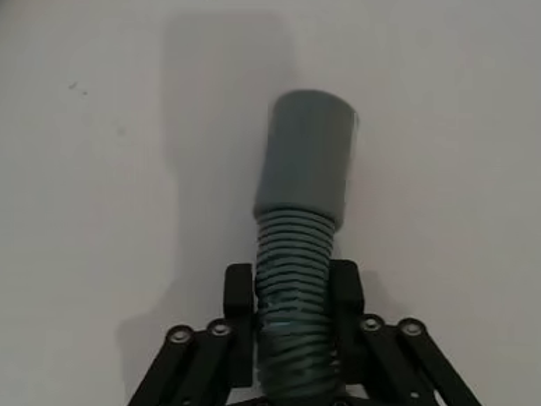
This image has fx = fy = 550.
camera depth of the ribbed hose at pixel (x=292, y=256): 16 cm
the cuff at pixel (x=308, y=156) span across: 3 cm
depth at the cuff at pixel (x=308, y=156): 16 cm
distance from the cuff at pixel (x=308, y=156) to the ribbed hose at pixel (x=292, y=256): 3 cm
